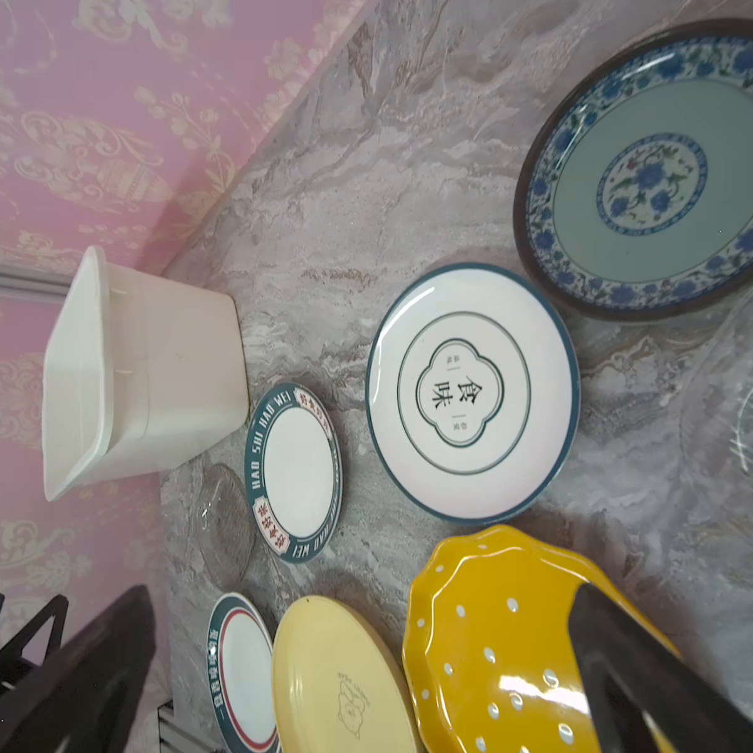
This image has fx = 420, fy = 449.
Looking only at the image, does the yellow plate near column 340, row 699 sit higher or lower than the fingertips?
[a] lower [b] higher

[a] lower

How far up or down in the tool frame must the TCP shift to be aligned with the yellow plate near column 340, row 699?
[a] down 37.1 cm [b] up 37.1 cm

[a] down 37.1 cm

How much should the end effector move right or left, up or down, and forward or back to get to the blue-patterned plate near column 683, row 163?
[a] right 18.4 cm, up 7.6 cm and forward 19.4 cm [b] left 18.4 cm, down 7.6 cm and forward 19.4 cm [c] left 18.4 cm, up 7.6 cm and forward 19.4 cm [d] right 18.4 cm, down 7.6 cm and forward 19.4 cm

[a] right 18.4 cm, up 7.6 cm and forward 19.4 cm

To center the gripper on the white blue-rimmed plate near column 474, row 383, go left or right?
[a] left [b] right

[b] right

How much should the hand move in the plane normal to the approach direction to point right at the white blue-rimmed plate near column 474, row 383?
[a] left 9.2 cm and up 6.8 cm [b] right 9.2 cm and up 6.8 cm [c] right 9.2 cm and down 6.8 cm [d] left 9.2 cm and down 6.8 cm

[c] right 9.2 cm and down 6.8 cm

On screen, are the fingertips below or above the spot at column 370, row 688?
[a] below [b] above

[b] above

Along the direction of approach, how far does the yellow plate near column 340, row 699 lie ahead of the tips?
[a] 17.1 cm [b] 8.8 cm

[a] 17.1 cm

